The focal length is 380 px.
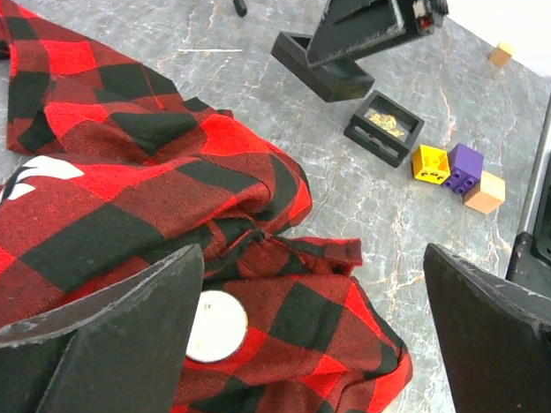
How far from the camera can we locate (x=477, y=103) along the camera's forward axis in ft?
1.613

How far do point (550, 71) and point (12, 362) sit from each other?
767 millimetres

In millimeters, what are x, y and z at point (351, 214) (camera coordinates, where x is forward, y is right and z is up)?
(355, 73, -8)

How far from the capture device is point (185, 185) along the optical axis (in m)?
0.185

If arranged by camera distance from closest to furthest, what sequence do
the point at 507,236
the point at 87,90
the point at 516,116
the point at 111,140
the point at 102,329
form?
the point at 102,329
the point at 111,140
the point at 87,90
the point at 507,236
the point at 516,116

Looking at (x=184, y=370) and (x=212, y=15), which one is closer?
(x=184, y=370)

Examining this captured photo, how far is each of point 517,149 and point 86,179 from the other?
0.490 metres

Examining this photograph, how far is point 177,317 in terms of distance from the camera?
12.5cm

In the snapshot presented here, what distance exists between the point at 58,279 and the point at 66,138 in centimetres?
12.4

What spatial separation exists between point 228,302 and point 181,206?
0.301 feet

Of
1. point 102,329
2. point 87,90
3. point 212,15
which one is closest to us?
point 102,329

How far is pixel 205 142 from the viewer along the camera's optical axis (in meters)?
0.238

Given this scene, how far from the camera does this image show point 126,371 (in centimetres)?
9.3

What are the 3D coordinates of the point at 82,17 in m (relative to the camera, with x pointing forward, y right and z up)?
(0.409, -0.194, 0.193)

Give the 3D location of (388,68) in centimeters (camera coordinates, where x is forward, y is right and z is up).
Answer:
(48.4, 14.8, 18.1)

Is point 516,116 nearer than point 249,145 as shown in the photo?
No

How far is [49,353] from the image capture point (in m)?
0.068

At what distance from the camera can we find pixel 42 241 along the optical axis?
0.500 ft

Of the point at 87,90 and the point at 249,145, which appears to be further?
the point at 87,90

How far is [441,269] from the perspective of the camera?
0.122 metres

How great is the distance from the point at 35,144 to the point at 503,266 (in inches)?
16.90

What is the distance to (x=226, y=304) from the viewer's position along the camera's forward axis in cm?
23.9
